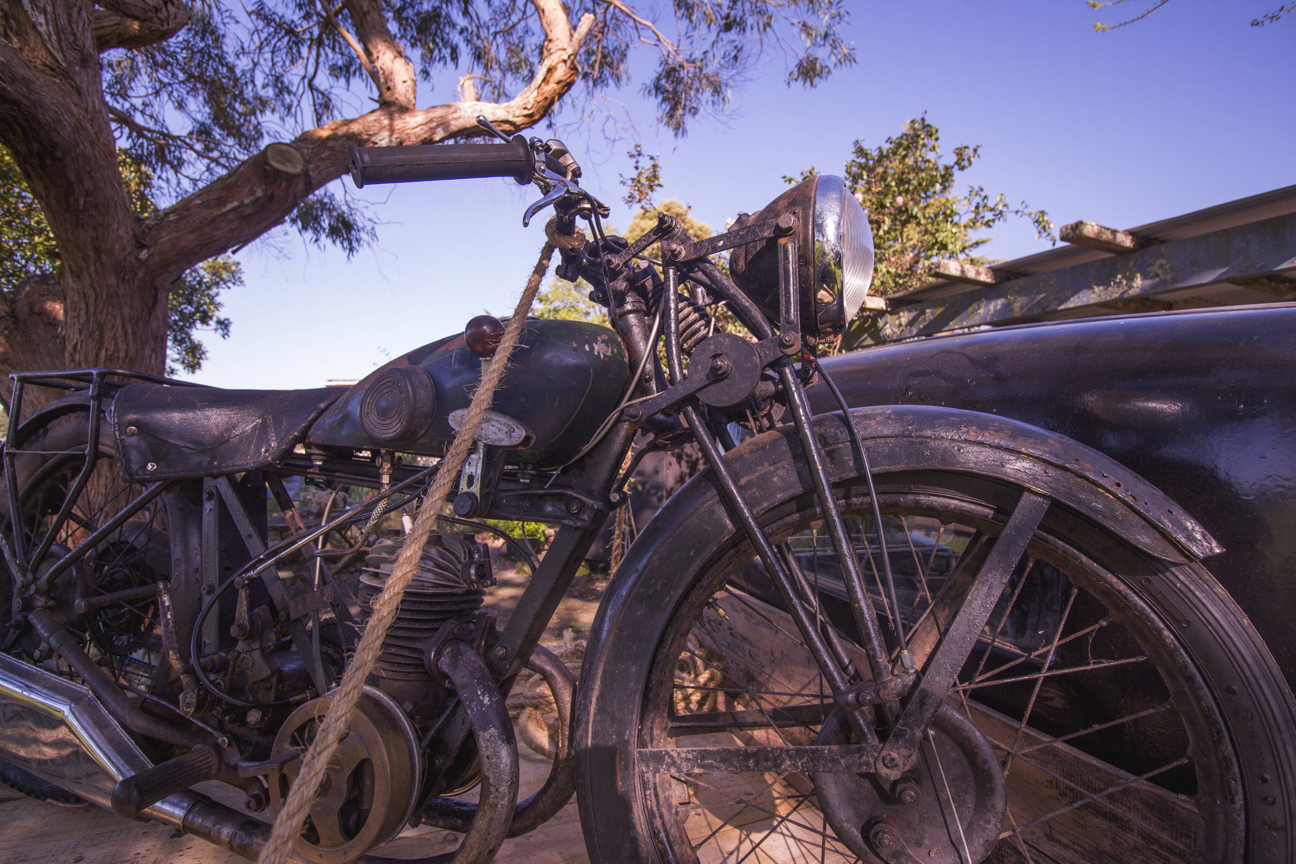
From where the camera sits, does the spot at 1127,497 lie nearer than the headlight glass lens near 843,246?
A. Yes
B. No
A
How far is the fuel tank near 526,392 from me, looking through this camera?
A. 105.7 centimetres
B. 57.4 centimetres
A
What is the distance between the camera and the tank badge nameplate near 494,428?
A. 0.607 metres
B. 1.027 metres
B
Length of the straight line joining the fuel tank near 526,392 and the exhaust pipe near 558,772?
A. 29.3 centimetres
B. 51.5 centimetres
B
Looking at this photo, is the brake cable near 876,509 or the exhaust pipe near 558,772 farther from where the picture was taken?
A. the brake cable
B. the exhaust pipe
B
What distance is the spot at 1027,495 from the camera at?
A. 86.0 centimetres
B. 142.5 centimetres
A
